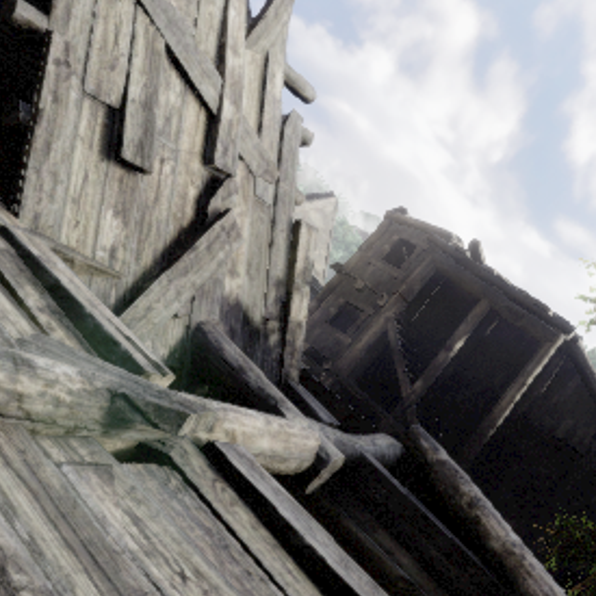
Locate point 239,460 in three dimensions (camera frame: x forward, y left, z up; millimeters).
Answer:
(3611, 313, -845)

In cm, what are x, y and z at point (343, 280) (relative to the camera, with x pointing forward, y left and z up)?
(2382, -149, 61)

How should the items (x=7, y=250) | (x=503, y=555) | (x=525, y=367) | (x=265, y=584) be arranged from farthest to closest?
(x=525, y=367), (x=503, y=555), (x=7, y=250), (x=265, y=584)

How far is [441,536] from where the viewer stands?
6924mm

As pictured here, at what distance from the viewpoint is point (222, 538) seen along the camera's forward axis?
114 inches

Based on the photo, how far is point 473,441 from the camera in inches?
818

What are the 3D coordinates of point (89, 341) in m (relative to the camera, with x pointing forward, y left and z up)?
(3.96, 1.22, -0.25)

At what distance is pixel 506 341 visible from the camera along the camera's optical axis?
23679mm

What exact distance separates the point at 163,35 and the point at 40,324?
3.54 metres

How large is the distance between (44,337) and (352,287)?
20.3m

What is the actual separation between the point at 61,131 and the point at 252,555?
12.0 ft

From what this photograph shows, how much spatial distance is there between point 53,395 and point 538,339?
67.1ft

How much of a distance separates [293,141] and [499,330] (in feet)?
57.0

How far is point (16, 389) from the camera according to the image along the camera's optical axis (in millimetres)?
2384

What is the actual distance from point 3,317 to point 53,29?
2.85 metres

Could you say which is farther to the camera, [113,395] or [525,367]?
[525,367]

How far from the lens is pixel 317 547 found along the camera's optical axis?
3345 mm

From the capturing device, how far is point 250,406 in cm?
601

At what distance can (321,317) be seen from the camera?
23.5 m

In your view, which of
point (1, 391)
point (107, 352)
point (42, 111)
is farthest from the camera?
point (42, 111)

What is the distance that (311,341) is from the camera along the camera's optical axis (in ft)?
76.6

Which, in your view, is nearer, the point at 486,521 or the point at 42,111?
the point at 42,111

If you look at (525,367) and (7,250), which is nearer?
(7,250)
